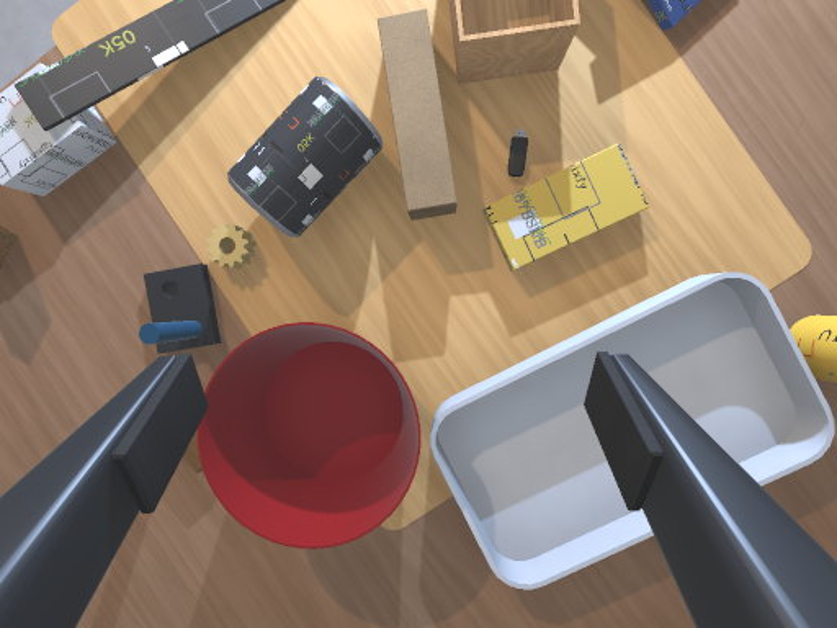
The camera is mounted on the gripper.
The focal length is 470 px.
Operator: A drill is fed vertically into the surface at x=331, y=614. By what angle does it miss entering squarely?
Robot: Roughly 0°.
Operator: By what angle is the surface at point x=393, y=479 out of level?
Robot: Roughly 77°.
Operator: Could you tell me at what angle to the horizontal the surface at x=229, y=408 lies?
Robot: Roughly 77°.
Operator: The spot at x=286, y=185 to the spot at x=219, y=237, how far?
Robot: Roughly 10.0 centimeters.
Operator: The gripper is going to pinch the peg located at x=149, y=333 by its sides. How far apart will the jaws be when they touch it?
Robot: Roughly 1.6 centimeters.
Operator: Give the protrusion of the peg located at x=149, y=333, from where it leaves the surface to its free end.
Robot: Roughly 6.3 centimeters.
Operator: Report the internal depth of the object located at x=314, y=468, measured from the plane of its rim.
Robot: Roughly 8.0 centimeters.
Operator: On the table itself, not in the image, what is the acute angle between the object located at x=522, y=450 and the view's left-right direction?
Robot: Roughly 27°.
